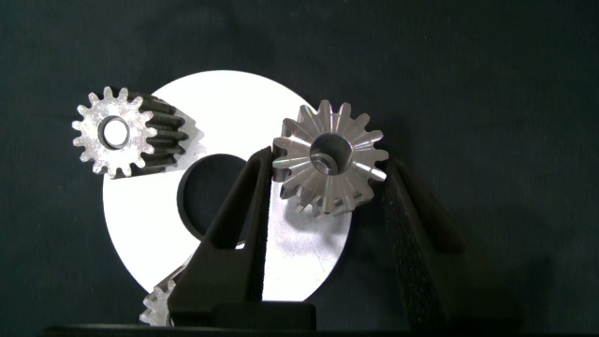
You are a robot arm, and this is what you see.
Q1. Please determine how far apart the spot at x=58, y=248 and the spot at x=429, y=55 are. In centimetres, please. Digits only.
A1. 24.3

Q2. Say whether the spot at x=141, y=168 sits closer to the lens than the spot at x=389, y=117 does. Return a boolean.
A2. true

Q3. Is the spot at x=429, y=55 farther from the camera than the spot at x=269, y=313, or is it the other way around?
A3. spot at x=429, y=55

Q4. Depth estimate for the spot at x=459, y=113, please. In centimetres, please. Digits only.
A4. 16.2

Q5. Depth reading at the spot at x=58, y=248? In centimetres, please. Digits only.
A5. 18.3

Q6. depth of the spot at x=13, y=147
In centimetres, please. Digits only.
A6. 18.1

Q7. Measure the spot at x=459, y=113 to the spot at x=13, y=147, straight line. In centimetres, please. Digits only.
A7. 25.9

